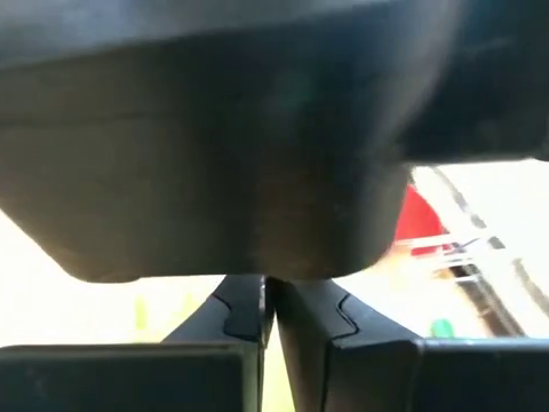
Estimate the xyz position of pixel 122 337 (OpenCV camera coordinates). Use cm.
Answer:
(-13.5, 11.6, 32.0)

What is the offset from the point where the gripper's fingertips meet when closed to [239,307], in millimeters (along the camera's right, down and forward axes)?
(-7, 1, -40)

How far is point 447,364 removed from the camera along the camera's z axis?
0.119 ft

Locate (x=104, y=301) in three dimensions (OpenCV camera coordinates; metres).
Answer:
(-0.160, 0.090, 0.337)

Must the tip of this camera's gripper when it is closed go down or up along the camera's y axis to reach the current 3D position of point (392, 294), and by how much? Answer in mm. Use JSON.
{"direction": "down", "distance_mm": 76}

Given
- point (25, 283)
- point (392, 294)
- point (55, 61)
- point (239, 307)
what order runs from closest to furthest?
point (55, 61), point (239, 307), point (25, 283), point (392, 294)

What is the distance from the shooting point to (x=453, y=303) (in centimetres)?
40.8

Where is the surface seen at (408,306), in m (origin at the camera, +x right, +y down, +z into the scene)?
(0.138, 0.103, 0.399)

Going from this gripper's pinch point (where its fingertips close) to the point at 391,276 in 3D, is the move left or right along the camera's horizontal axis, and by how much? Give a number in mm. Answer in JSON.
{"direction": "right", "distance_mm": 127}

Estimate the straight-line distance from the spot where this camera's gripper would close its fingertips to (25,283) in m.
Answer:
0.329

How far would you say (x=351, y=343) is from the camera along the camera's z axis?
0.057 metres

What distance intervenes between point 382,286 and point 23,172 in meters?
0.408

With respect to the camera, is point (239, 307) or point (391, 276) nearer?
point (239, 307)

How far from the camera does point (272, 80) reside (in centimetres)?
3.2

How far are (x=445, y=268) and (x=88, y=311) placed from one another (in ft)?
1.242

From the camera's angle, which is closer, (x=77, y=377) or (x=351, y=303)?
(x=77, y=377)

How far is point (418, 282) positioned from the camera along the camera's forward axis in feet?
1.382

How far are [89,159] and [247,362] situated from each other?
0.026 metres

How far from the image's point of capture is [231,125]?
0.115 ft

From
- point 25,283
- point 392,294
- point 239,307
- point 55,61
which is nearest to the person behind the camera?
point 55,61

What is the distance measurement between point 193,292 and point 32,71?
350mm

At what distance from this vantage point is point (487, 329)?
0.396 metres

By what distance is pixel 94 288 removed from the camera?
0.343 meters

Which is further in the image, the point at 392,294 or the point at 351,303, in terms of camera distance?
the point at 392,294

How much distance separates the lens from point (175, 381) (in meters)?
0.034

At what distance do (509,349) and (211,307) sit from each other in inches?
1.86
